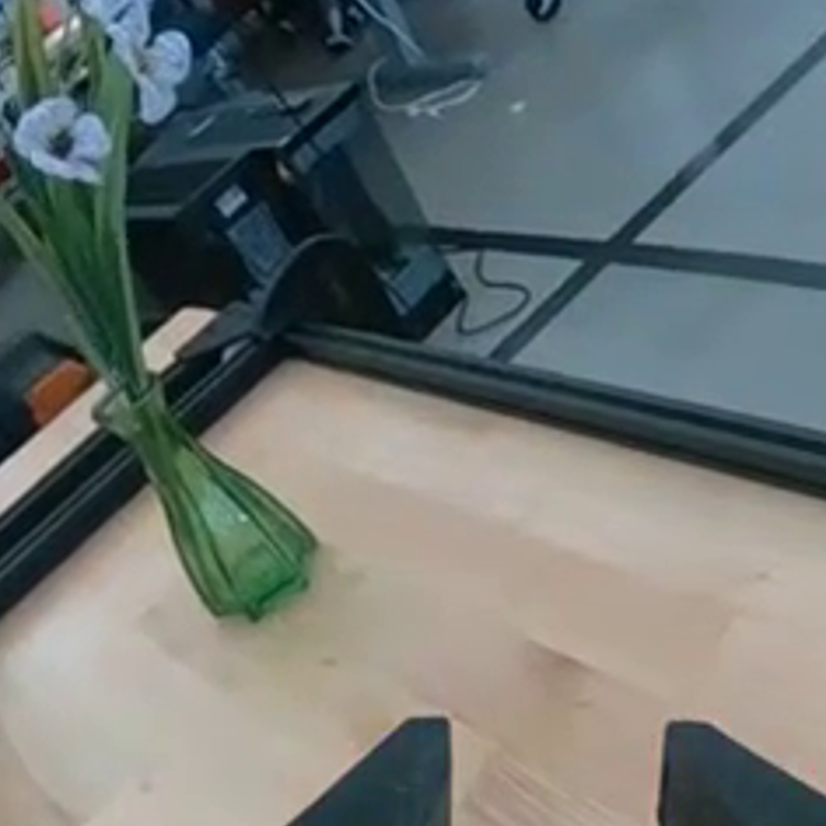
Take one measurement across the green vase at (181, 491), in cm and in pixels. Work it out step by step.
Physical size ≈ 13.1 cm
Endpoints: (100, 410), (290, 600)
Size in the image = √((290 - 100)² + (600 - 410)²) = 269 px
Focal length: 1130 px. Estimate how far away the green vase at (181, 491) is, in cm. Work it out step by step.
Depth = focal length · physical size / size in the image = 1130 · 13.1 / 269 = 55.0 cm
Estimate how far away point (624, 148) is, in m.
2.758
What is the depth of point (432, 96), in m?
3.600
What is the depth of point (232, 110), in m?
2.512
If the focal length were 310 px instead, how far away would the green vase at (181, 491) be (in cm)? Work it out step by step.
Depth = focal length · physical size / size in the image = 310 · 13.1 / 269 = 15.1 cm
